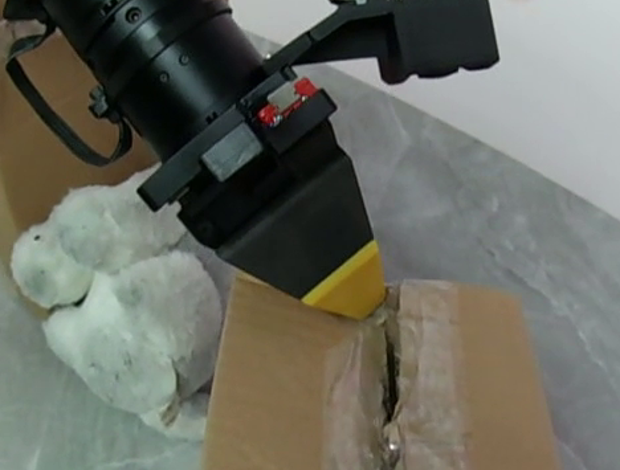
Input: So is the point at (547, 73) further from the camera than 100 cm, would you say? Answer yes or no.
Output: No
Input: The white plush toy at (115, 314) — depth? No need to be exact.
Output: 29 cm
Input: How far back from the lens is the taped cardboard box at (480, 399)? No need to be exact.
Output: 19 cm
